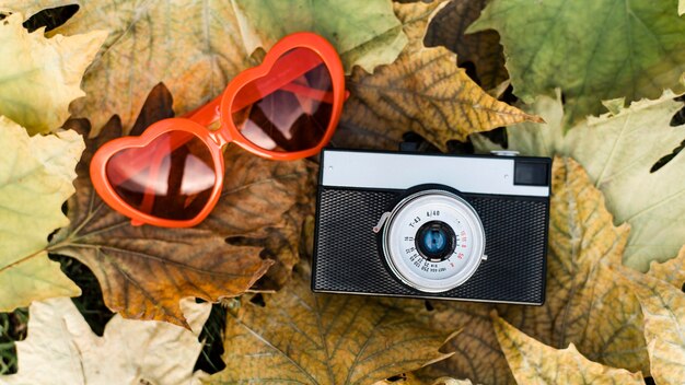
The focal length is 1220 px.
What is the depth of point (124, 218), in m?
0.68
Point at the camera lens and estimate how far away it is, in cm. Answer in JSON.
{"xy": [436, 241], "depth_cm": 63.1}
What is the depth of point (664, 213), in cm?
66.5
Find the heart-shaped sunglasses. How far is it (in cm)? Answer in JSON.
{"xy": [245, 118], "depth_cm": 66.8}
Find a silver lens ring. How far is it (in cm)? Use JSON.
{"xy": [409, 242], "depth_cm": 62.6}
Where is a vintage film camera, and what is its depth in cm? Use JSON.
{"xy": [432, 226], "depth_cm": 62.7}
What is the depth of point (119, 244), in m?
0.67
